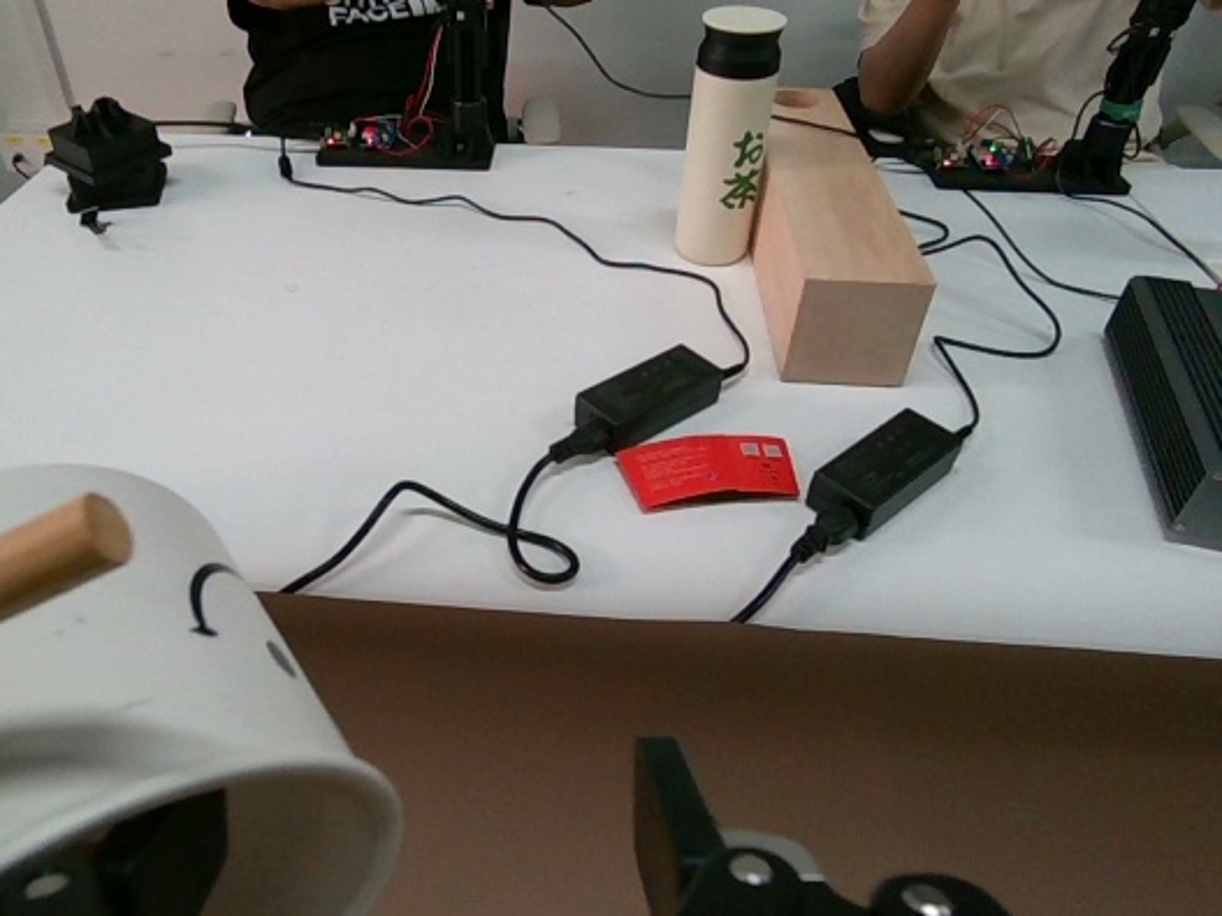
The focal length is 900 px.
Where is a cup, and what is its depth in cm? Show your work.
Location: (736, 82)
Edges: (710, 262), (745, 5)
Apparent size = √((745 - 710)² + (262 - 5)²) = 259 px
True size ≈ 21.6 cm
Distance from the camera = focal length × true size / apparent size = 900 × 21.6 / 259 = 75.1 cm
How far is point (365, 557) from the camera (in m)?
0.554
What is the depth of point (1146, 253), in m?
0.849
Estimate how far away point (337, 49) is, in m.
1.317
